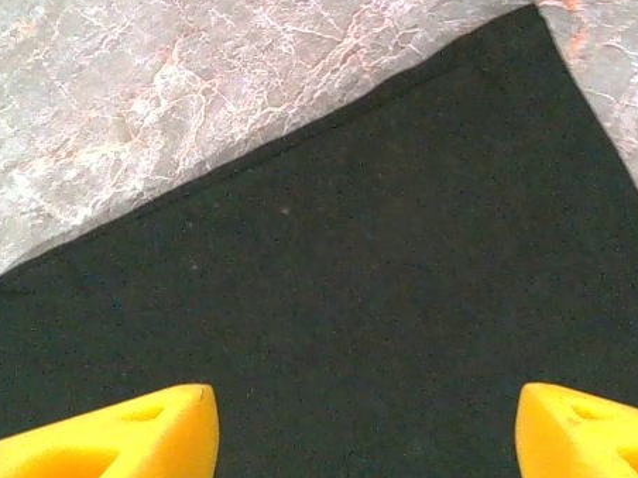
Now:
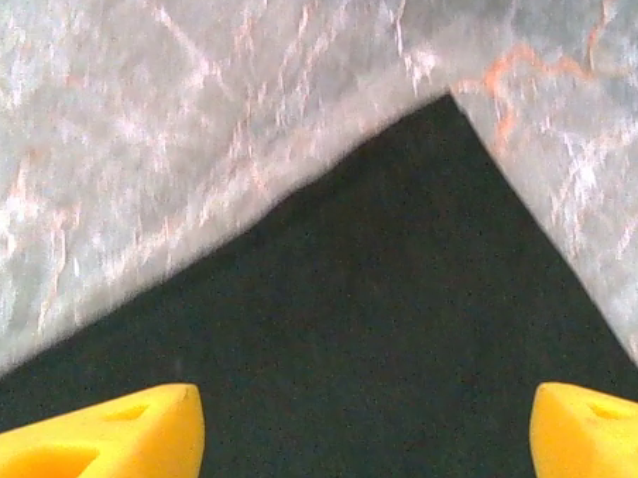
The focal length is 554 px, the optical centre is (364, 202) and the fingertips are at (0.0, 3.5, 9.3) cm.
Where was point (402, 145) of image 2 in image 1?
[489, 46]
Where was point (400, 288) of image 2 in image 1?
[473, 166]
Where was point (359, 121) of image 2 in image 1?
[454, 23]
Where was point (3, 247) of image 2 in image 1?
[157, 104]
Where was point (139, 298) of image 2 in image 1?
[259, 152]
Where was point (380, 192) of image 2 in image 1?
[465, 84]
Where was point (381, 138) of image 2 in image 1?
[472, 39]
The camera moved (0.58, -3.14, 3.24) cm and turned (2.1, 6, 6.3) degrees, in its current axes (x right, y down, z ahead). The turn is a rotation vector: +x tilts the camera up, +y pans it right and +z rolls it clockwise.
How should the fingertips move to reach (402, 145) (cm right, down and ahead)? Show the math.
In image 1: (489, 46)
Lens distortion: small
Corrected for the turn = (489, 46) rotated by (-2.1, -6, -6.3) degrees = (412, 61)
Shift in y = 61 - 145 = -84 px
Pixels from centre = 61 - 202 = -141 px
Depth = (focal length · move down - pixels from centre · move ahead) / shift = (554 · (-3.14) - (-141) · 3.24) / (-84) = (-1739.56 - (-456.84)) / (-84) = -1282.72 / (-84) = 15.3 cm
Right of the camera = (x - centre x) · depth / focal length = (402 - 364) · 15.3 / 554 = 1.0 cm
Down from the camera = (y - centre y) · depth / focal length = (145 - 202) · 15.3 / 554 = -1.6 cm
Offset = (right, down, depth) - fingertips = (1.0, -1.6, 15.3) - (0.0, 3.5, 9.3) = (1.0, -5.1, 6.0) cm
Between the fingers? no
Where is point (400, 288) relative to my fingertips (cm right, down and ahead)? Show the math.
In image 1: (473, 166)
Lens distortion: small
Corrected for the turn = (473, 166) rotated by (-2.1, -6, -6.3) degrees = (410, 178)
Shift in y = 178 - 288 = -110 px
Pixels from centre = 178 - 202 = -24 px
Depth = (focal length · move down - pixels from centre · move ahead) / shift = (554 · (-3.14) - (-24) · 3.24) / (-110) = (-1739.56 - (-77.76)) / (-110) = -1661.8 / (-110) = 15.1 cm
Right of the camera = (x - centre x) · depth / focal length = (400 - 364) · 15.1 / 554 = 1.0 cm
Down from the camera = (y - centre y) · depth / focal length = (288 - 202) · 15.1 / 554 = 2.3 cm
Offset = (right, down, depth) - fingertips = (1.0, 2.3, 15.1) - (0.0, 3.5, 9.3) = (1.0, -1.2, 5.8) cm
Between the fingers? no
